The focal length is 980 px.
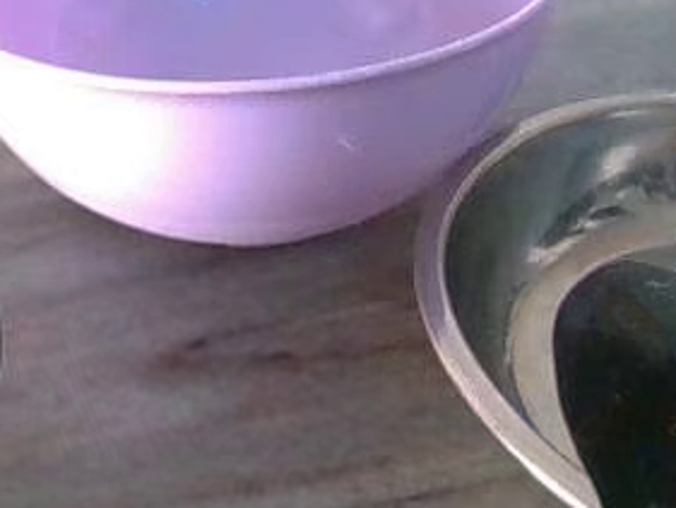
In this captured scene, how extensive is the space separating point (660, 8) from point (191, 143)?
0.693ft

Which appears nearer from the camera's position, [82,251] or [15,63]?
[15,63]

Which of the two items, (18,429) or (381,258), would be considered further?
(381,258)

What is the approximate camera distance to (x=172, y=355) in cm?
19.4

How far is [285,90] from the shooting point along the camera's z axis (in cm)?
15.8

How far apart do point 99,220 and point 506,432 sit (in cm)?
12.2

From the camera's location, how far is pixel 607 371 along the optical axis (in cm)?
9.5

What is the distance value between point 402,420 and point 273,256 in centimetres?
5.3

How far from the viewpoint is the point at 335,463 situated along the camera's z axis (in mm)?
174

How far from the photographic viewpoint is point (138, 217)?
191 mm

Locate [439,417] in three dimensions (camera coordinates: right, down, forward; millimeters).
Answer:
(18, 30, 183)

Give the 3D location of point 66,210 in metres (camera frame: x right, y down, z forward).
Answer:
(-0.067, -0.011, 0.233)

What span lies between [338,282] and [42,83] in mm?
78

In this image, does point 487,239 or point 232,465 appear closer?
point 232,465

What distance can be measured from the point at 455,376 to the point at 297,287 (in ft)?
0.211

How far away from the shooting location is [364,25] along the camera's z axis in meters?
0.256

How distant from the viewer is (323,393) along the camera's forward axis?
187 millimetres

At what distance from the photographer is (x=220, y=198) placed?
0.586ft

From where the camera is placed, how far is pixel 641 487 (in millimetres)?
88

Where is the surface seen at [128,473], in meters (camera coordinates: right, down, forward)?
(-0.038, 0.039, 0.171)

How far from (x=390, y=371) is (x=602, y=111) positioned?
2.93 inches
